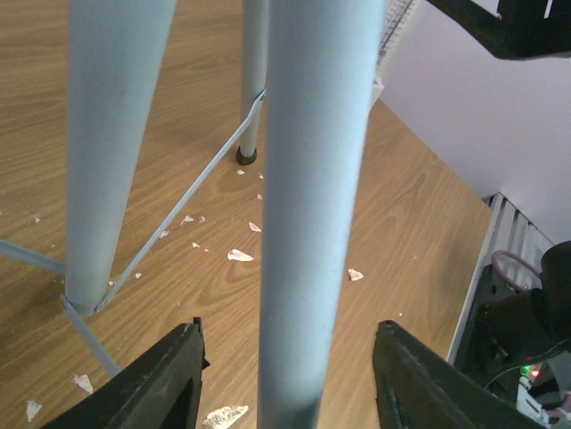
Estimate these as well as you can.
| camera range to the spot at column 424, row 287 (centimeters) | 38 |
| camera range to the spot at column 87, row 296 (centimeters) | 17 |
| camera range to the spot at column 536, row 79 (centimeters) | 51 |
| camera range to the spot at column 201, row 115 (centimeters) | 36 |
